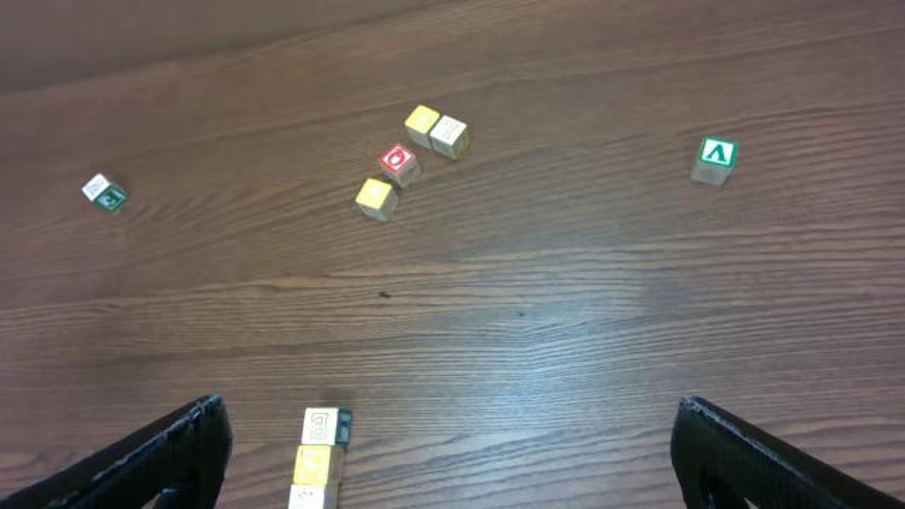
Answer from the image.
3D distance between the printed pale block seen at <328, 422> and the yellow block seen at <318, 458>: 2.9 centimeters
